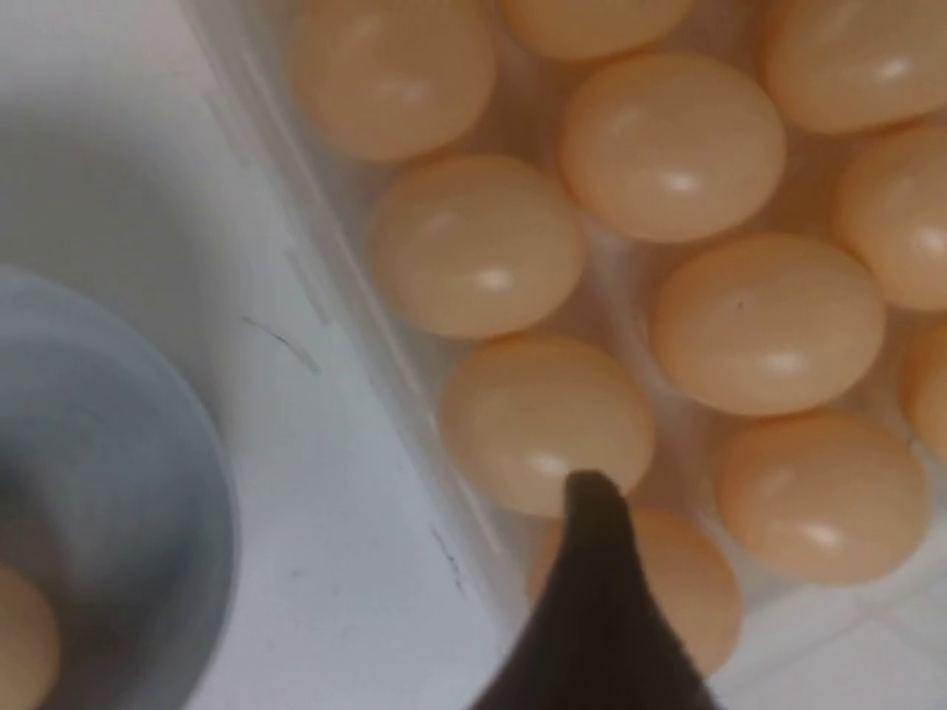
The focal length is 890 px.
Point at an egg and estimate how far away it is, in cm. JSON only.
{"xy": [537, 407], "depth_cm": 20.8}
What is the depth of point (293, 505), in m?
0.25
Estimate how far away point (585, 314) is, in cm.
23.6
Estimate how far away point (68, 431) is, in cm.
23.0
